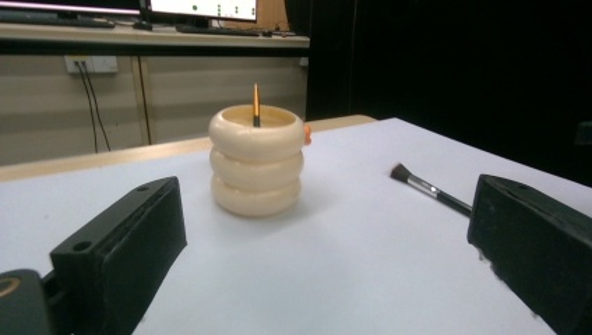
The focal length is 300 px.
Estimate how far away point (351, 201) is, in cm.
37.2
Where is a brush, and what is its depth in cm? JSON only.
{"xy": [401, 175], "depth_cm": 42.7}
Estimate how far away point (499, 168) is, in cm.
50.1
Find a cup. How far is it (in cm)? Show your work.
Position in the image: (256, 154)
Opposite edges: (210, 160), (303, 160)
Size in pixels = 303 - 210 = 93 px
Real size ~ 9.7 cm
Distance = focal length * real size / size in pixels = 300 * 9.7 / 93 = 31.3 cm
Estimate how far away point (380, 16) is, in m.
1.442
